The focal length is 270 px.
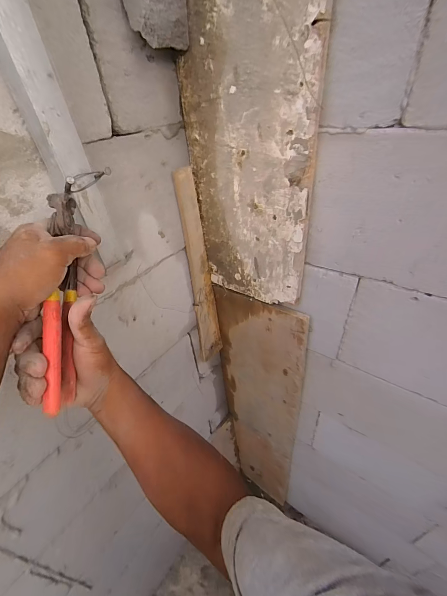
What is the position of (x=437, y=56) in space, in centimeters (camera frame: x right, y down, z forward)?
(20.4, -23.0, 25.8)

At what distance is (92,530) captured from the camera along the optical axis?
60.7 cm

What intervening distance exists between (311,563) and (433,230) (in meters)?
0.37

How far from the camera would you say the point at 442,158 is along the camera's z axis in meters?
0.29

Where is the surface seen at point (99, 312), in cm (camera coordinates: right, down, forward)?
(-19.8, 2.3, 43.0)

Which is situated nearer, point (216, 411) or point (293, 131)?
point (293, 131)

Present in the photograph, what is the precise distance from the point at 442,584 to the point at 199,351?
966 mm

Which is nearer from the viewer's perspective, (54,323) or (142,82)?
(54,323)

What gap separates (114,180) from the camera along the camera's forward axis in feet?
1.25

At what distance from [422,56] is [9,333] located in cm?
46.7

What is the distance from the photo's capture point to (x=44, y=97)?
0.26 m

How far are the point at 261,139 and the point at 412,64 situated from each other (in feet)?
0.57

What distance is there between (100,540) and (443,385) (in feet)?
2.68

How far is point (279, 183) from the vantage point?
398 millimetres

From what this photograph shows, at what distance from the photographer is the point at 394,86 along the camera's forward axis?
0.943ft

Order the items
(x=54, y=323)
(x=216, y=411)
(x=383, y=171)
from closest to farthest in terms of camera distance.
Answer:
(x=54, y=323) → (x=383, y=171) → (x=216, y=411)

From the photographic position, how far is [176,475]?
0.973ft

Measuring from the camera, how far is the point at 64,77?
0.30 metres

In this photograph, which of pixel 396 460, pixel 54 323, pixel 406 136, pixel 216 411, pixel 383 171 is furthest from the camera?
pixel 216 411

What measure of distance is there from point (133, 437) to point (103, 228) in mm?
255

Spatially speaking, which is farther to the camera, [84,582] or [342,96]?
[84,582]

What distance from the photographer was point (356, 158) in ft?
1.13

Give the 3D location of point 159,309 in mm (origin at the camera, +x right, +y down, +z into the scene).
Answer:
(-127, 24, 542)
